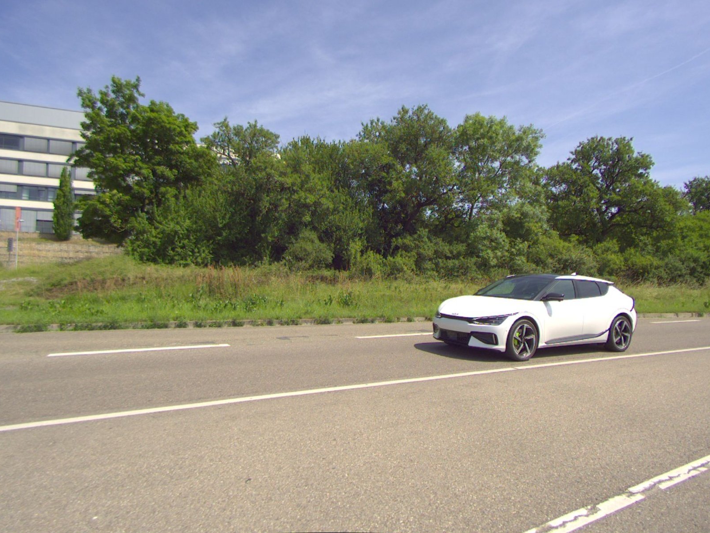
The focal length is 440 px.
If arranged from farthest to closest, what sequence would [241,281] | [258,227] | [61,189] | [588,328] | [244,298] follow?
[61,189] > [258,227] > [241,281] > [244,298] > [588,328]

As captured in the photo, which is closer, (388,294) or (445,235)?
(388,294)

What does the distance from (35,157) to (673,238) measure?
89.2 meters

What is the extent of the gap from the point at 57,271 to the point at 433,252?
65.1ft

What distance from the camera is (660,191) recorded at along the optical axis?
107 ft

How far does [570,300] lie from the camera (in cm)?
880

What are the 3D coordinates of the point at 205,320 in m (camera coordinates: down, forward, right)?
(1.38, 11.48, -3.99)

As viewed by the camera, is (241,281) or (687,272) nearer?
(241,281)

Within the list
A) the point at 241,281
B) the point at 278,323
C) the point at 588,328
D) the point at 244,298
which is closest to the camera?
the point at 588,328

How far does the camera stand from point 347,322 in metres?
12.5

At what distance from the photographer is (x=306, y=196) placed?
81.7 feet

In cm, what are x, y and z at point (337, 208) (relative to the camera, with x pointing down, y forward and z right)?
(-367, 2904, -116)

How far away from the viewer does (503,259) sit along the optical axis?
30253mm

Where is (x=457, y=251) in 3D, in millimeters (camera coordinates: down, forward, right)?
(-860, 27017, 6229)

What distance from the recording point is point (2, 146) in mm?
70993

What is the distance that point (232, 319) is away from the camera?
11.7m

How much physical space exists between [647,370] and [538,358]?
1573 mm

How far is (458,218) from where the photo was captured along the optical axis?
3155 cm

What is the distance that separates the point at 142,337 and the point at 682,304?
2159 centimetres

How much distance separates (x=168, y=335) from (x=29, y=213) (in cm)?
8157

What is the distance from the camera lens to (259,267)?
76.8ft

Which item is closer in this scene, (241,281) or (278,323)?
(278,323)

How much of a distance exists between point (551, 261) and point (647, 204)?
1019 centimetres
